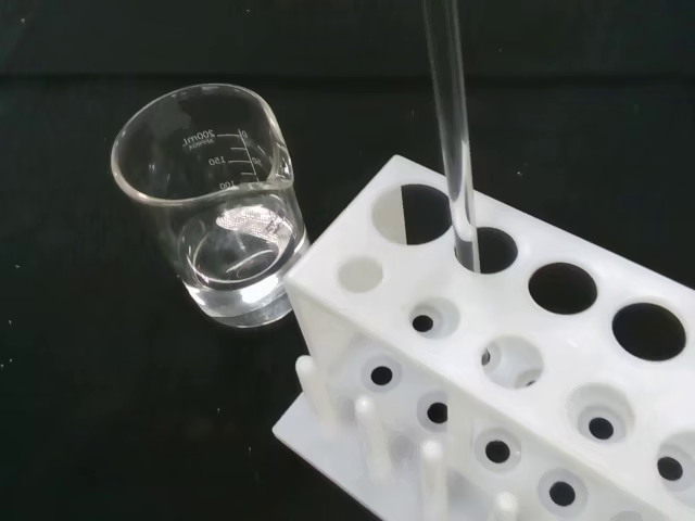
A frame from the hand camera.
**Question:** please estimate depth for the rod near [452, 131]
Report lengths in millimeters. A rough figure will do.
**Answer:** Approximately 185 mm

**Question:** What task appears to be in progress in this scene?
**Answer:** Handling laboratory equipment

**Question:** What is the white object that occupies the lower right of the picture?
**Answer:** A test tube rack

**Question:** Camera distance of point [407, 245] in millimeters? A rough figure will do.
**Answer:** Approximately 234 mm

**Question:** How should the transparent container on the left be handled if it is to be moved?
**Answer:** It should be gripped gently around its sides and kept upright, as it appears to be breakable glass.

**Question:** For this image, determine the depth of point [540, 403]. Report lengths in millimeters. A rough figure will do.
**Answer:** Approximately 196 mm

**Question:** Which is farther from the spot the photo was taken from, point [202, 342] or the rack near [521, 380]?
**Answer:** Point [202, 342]

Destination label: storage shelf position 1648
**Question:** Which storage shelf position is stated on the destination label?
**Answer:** Position 1648

